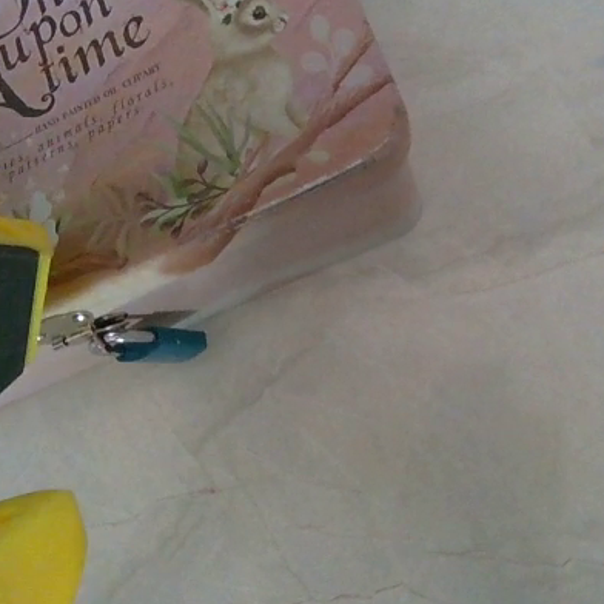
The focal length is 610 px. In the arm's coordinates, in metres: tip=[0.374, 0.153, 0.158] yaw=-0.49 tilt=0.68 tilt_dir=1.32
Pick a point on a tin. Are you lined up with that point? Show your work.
Tin: pixel (161, 105)
Spot straight below the gripper: (415, 455)
Error right in the picture ≈ -0.065 m
Error up in the picture ≈ 0.106 m
Picture right, in the arm's axes = (cos(yaw), sin(yaw)) = (cos(-0.49), sin(-0.49)) = (0.882, -0.471)
Picture up, in the arm's axes = (-sin(yaw), cos(yaw)) = (0.471, 0.882)
Move = error right * picture right + error up * picture up = -0.065 * (0.882, -0.471) + 0.106 * (0.471, 0.882) = (-0.007, 0.124) m
New position = tip + move = (0.374, 0.153) + (-0.007, 0.124) = (0.367, 0.277) m
Distance to move = sqrt((-0.007)^2 + 0.124^2) = 0.124 m
Lined up (within 0.02 m)? 0.124 >= 0.02, so no
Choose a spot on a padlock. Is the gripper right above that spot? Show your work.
Padlock: pixel (131, 338)
Spot straight below the gripper: (415, 455)
Error right in the picture ≈ -0.092 m
Error up in the picture ≈ 0.041 m
Picture right, in the arm's axes = (cos(yaw), sin(yaw)) = (cos(-0.49), sin(-0.49)) = (0.882, -0.471)
Picture up, in the arm's axes = (-sin(yaw), cos(yaw)) = (0.471, 0.882)
Move = error right * picture right + error up * picture up = -0.092 * (0.882, -0.471) + 0.041 * (0.471, 0.882) = (-0.062, 0.079) m
New position = tip + move = (0.374, 0.153) + (-0.062, 0.079) = (0.312, 0.232) m
Distance to move = sqrt((-0.062)^2 + 0.079^2) = 0.100 m
Lined up (within 0.02 m)? 0.100 >= 0.02, so no
